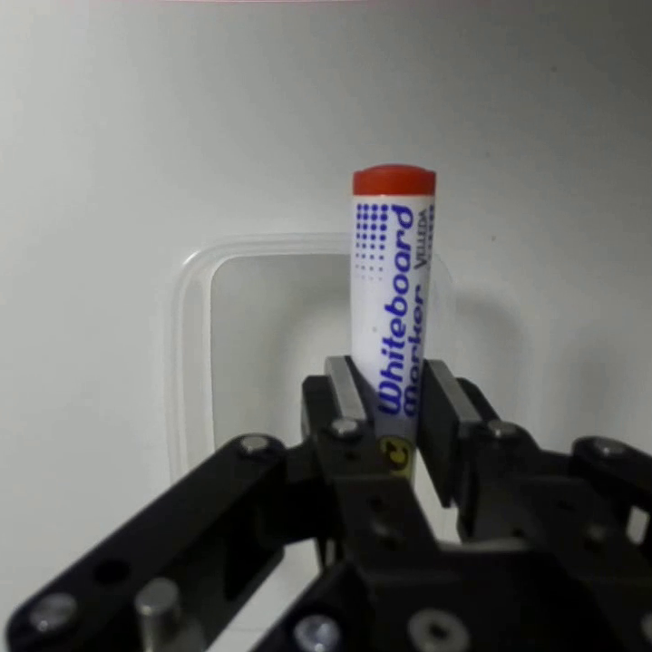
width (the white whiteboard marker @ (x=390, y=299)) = 2 cm
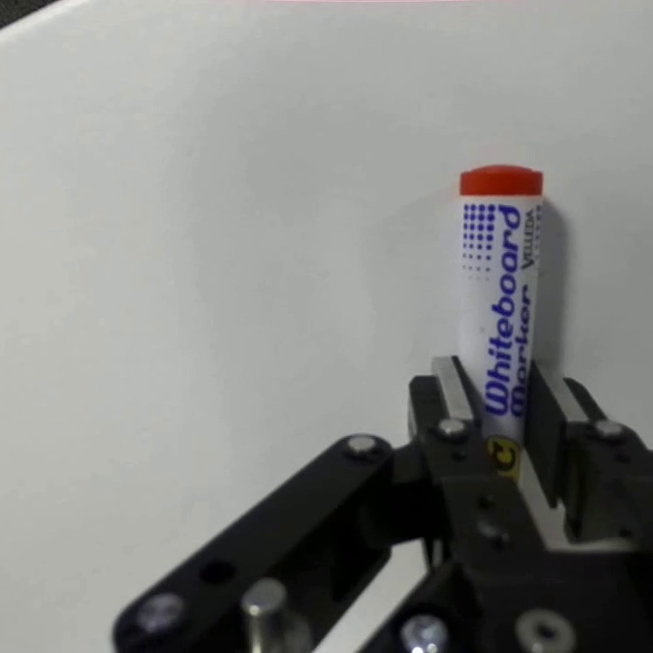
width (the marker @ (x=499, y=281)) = 2 cm
